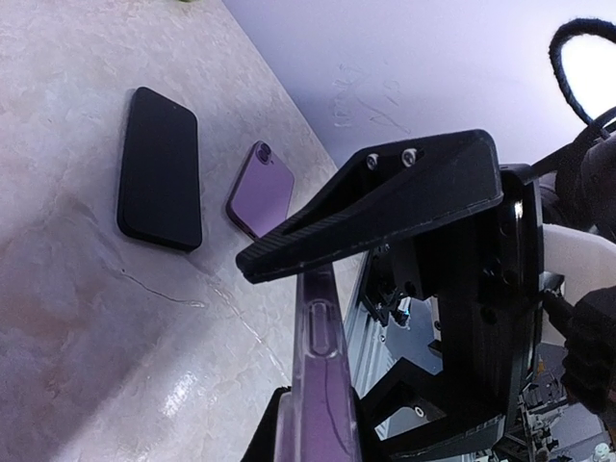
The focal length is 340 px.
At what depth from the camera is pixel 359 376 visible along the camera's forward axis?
0.367 metres

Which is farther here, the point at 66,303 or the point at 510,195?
the point at 66,303

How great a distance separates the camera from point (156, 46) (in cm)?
31.5

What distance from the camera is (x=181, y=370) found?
195 millimetres

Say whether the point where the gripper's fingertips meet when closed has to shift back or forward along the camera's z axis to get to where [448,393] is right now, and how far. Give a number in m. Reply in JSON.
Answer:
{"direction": "forward", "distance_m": 0.031}

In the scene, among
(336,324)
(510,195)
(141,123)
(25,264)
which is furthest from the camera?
(141,123)

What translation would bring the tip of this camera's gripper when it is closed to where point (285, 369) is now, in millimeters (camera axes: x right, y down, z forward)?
(-22, 67, 182)

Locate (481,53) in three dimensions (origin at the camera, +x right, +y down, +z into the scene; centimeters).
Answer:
(33.1, -34.1, 53.2)

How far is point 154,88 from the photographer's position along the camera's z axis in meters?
0.289

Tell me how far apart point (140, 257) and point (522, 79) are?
2.278 ft

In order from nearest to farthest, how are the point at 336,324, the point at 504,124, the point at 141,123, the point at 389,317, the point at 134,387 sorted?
the point at 336,324, the point at 134,387, the point at 141,123, the point at 389,317, the point at 504,124

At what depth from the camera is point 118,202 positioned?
0.208 m

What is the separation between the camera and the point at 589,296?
0.071 m

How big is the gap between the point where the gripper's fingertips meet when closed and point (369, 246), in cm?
4.9

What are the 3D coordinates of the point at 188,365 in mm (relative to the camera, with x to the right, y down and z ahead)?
(-79, 87, 201)

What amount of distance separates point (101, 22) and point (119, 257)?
250 millimetres

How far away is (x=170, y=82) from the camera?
314 mm

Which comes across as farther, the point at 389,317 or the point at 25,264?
the point at 389,317

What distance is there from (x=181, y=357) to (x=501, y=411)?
185 mm

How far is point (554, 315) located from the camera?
0.313ft

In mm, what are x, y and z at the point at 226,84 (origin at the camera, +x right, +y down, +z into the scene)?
(-109, -195, 413)

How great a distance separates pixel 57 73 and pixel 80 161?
0.275ft

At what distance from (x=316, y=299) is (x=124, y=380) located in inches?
5.87

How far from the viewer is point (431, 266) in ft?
0.462

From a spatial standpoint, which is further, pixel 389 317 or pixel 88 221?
pixel 389 317

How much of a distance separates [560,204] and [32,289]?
0.900ft

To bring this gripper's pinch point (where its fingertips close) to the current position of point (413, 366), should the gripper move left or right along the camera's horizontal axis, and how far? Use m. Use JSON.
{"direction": "right", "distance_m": 0.048}
